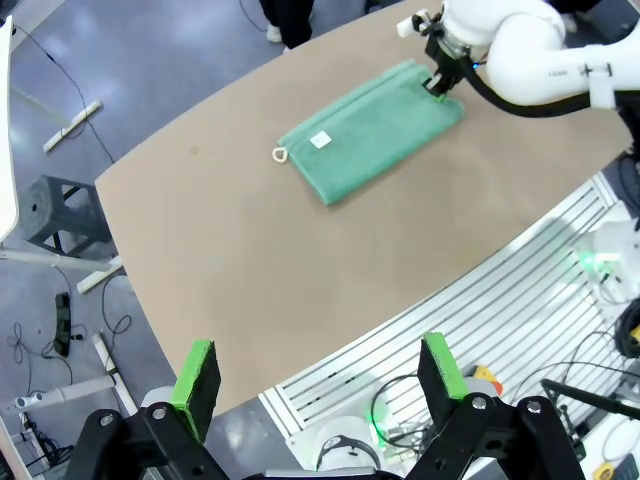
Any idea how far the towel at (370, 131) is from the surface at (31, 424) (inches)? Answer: Roughly 99.9 in.
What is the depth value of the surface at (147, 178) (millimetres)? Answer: Approximately 728 mm.
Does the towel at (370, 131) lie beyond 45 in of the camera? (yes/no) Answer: no
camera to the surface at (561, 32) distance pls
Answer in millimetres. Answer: I'd estimate 365 mm.
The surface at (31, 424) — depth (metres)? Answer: Somewhere near 1.579 m.
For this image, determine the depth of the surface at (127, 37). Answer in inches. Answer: 73.9 in or so.
